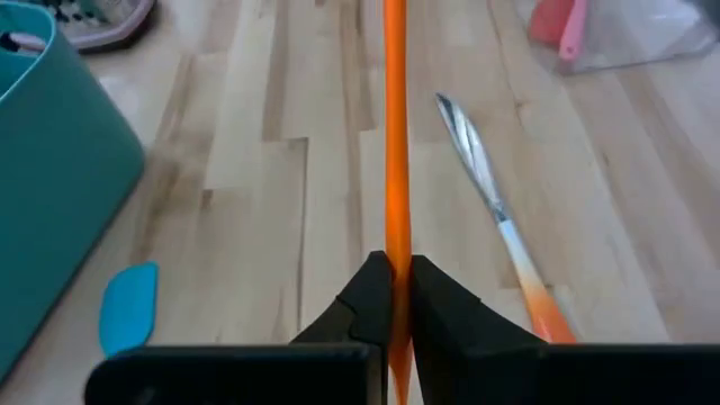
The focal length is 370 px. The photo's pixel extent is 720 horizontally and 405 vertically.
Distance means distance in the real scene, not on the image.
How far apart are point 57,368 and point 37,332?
3.5 centimetres

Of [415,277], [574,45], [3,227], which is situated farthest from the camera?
[574,45]

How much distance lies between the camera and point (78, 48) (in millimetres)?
397

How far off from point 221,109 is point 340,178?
144mm

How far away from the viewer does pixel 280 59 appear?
36.5 centimetres

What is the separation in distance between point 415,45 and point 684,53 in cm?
23.0

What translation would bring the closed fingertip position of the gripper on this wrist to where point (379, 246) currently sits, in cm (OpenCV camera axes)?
(0.2, 1.0, 14.8)

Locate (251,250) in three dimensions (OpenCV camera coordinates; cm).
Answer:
(-8.2, 3.3, 26.8)

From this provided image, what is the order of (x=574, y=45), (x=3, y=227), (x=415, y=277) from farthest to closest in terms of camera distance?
1. (x=574, y=45)
2. (x=3, y=227)
3. (x=415, y=277)

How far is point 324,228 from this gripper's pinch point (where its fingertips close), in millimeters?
165

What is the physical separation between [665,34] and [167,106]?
0.465m

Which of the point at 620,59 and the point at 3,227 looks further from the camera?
the point at 620,59

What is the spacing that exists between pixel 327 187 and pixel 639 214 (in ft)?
0.728

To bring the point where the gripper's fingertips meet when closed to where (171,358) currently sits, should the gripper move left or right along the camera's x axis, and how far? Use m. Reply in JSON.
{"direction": "left", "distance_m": 0.029}

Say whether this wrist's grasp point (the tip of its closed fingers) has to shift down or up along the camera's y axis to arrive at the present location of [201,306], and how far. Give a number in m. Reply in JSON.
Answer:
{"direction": "down", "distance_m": 0.051}

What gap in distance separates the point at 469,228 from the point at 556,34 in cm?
21.1

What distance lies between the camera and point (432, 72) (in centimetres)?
33.3

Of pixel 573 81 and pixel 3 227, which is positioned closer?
pixel 3 227

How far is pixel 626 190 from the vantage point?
257 millimetres

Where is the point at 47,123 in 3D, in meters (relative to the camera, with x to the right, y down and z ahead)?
(-0.194, -0.051, 0.221)

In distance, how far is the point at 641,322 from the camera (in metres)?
0.216

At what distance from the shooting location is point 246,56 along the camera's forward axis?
0.373m

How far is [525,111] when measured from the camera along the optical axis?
11.80 inches

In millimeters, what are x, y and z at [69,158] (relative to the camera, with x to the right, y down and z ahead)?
(-197, -32, 242)

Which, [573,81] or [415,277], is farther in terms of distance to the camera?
[573,81]

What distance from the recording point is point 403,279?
0.095 m

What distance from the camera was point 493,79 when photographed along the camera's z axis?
32.1cm
